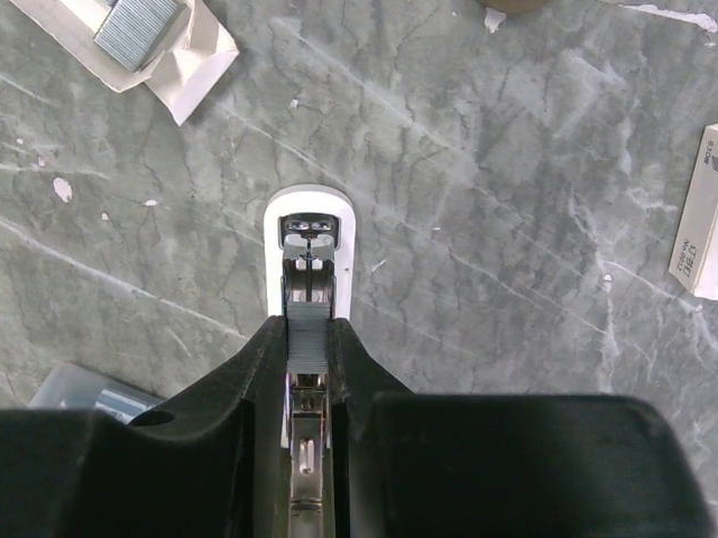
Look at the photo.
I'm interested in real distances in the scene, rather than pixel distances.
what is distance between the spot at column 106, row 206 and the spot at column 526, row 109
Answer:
5.4 inches
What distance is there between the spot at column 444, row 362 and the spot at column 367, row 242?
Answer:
2.7 inches
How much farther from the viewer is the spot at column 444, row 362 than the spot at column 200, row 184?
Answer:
2.0 inches
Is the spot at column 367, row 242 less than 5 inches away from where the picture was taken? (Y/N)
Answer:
N
